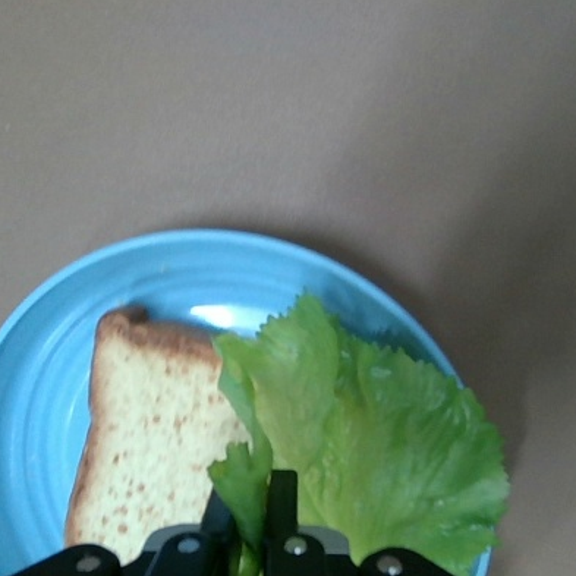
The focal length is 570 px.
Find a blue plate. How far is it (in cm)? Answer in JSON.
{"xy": [207, 277], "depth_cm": 21.4}
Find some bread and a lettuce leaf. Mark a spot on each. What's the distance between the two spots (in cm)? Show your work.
Bread: pixel (164, 421), depth: about 22.0 cm
Lettuce leaf: pixel (392, 449), depth: about 15.8 cm
Gap across the image: about 7.8 cm
Depth gap = 22.0 - 15.8 = 6.2 cm
Total distance = sqrt(gap across the image^2 + depth gap^2) = sqrt(7.8^2 + 6.2^2) = 10.0 cm
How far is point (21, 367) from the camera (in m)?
0.233
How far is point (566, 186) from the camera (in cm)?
19.9
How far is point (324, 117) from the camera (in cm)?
20.8
